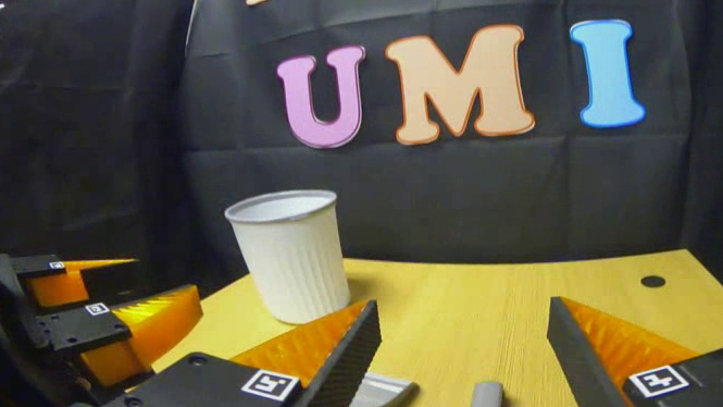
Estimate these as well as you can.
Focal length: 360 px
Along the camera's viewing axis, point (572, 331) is 0.098 m out.
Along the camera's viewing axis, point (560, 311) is 0.116 m out.
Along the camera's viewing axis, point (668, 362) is 0.062 m out.
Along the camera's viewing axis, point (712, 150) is 0.414 m out.
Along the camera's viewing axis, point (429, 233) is 0.718 m out.
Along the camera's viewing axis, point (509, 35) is 0.531 m out.
